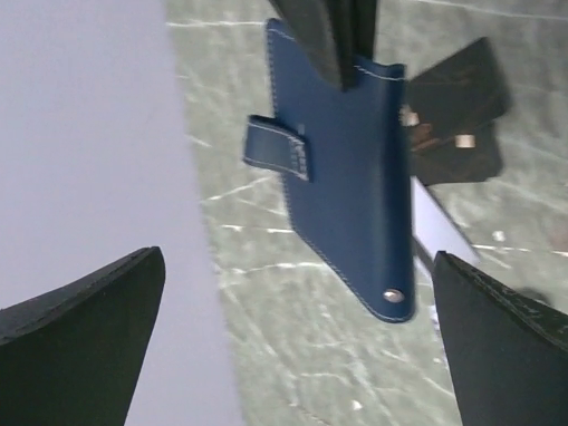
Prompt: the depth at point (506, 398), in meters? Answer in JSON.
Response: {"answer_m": 0.089}

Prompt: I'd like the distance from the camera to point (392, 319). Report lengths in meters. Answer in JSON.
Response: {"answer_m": 0.189}

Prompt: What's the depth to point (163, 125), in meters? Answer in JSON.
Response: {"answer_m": 0.654}

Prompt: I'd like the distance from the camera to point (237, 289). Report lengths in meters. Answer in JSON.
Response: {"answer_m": 0.650}

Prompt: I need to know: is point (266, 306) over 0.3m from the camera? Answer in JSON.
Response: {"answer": true}

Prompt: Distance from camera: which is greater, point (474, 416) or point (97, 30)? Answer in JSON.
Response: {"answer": "point (97, 30)"}

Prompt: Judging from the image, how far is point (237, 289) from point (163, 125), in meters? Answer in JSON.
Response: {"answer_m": 0.240}

